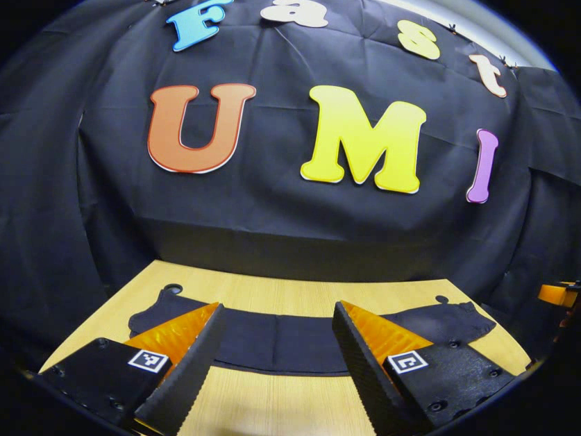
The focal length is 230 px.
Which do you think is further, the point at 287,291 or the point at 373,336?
the point at 287,291

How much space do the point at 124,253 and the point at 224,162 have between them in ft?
1.724

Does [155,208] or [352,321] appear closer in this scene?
[352,321]

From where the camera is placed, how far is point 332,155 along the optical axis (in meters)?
0.529

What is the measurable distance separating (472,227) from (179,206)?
0.962 metres

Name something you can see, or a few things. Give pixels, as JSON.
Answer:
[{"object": "wooden table", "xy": [273, 408]}]

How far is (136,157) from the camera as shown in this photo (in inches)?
20.13

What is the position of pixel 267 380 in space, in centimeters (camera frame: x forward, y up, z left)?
(29.5, -33.1, 3.9)

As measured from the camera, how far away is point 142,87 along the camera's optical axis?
0.458 metres

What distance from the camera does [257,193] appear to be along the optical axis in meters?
0.557

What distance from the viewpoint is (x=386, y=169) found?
0.538 meters

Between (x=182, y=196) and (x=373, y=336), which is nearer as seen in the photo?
(x=373, y=336)

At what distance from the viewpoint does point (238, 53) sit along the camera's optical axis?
0.451 meters

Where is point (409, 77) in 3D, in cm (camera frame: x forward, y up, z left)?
(46.7, 47.8, -35.9)

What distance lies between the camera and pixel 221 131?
0.511 metres

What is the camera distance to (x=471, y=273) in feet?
2.215

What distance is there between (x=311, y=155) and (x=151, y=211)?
0.484m

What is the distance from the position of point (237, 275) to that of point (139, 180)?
0.451 metres
